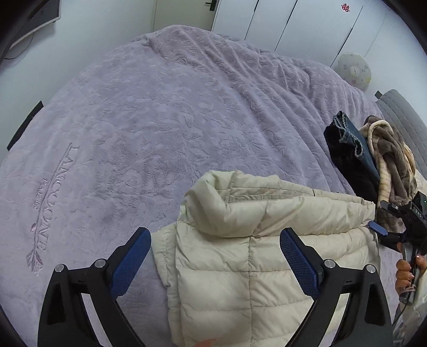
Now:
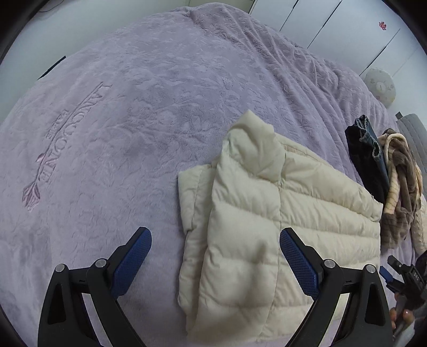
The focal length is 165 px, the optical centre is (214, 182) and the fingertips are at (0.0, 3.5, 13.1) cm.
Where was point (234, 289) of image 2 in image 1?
[209, 331]
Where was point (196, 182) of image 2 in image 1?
[163, 246]
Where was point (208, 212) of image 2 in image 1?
[176, 275]
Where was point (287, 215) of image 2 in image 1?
[256, 266]
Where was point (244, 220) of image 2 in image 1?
[208, 279]
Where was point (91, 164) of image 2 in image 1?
[76, 235]
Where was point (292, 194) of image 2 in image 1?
[264, 241]
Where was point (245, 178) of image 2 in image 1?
[204, 243]
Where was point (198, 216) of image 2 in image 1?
[171, 276]
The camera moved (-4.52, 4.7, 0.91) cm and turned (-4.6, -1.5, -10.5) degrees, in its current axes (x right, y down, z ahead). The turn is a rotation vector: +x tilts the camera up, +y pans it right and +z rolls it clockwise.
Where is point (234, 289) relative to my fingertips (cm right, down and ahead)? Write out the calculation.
Same point in image 1: (209, 331)
Lens distortion: too large to triangulate
Estimated depth ≈ 12.1 cm
Right of the camera ≈ 1.7 cm
Down from the camera ≈ 9.3 cm
Offset = (right, down, depth) − fingertips = (1.7, 9.3, 12.1) − (0.0, 3.5, 13.1) = (1.7, 5.8, -1.0) cm
Between the fingers? no
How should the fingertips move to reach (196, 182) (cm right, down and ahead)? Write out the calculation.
Same point in image 1: (163, 246)
Lens distortion: too large to triangulate
Estimated depth ≈ 16.7 cm
Right of the camera = (x − centre x) × depth / focal length = (196 − 214) × 16.7 / 165 = -1.8 cm
Down from the camera = (y − centre y) × depth / focal length = (182 − 182) × 16.7 / 165 = 0.0 cm
Offset = (right, down, depth) − fingertips = (-1.8, 0.0, 16.7) − (0.0, 3.5, 13.1) = (-1.8, -3.5, 3.6) cm
Between the fingers? no
